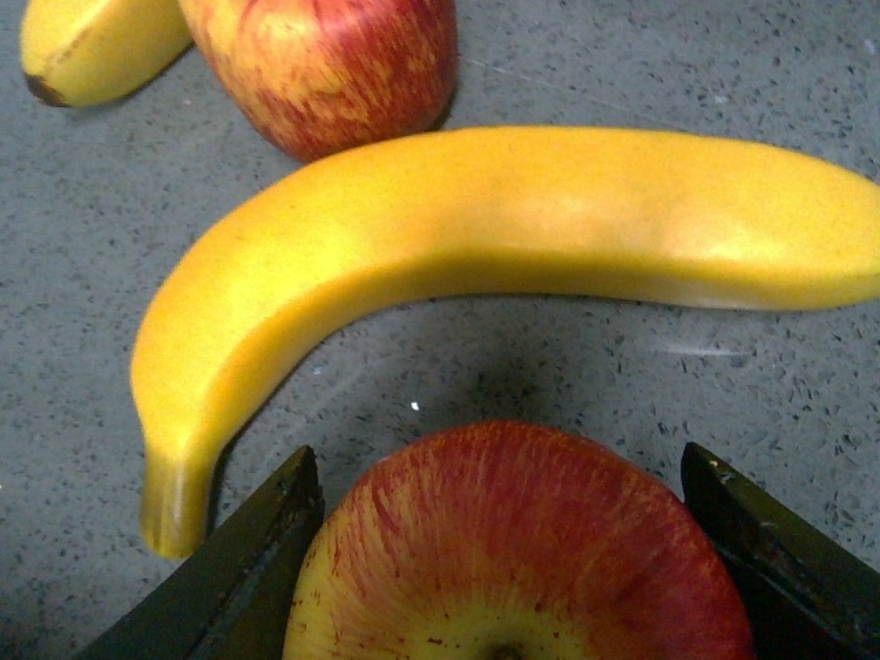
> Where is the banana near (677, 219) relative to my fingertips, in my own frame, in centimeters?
4.0 cm to the right, 3.4 cm up, 3.2 cm forward.
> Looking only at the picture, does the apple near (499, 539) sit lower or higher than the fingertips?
Lower.
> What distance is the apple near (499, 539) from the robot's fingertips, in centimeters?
3.4 cm.
